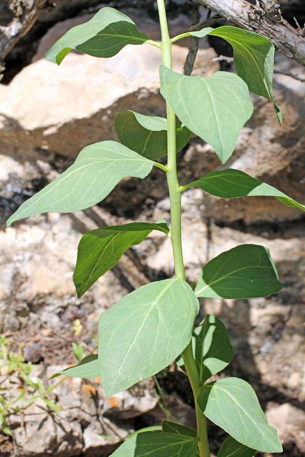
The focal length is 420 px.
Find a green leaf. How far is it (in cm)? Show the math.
Pixel: (86, 179)
Edges: (6, 222), (138, 155)
Span in pixels = √((138 - 6)² + (222 - 155)²) = 148 px
Physical span ≈ 6.6 cm
Distance from the camera = focal length · physical span / span in pixels = 420 · 6.6 / 148 = 18.7 cm
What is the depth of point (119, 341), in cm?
18.0
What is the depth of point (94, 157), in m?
0.198
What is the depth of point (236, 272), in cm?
24.4
